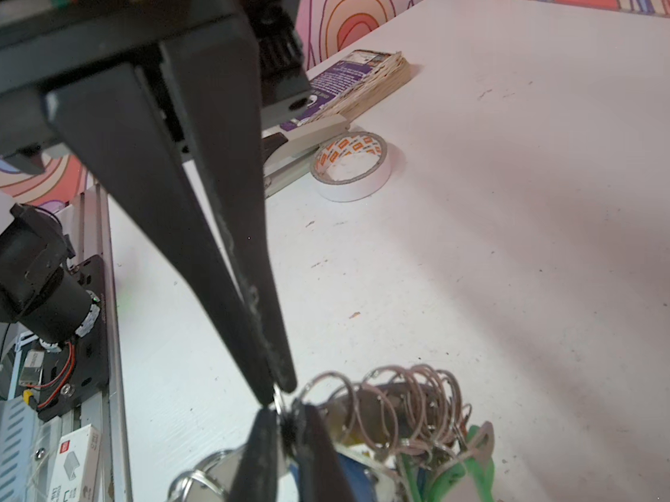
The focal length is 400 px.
The gap from the gripper tips to the tape roll located at 353,162 is around 385 mm.
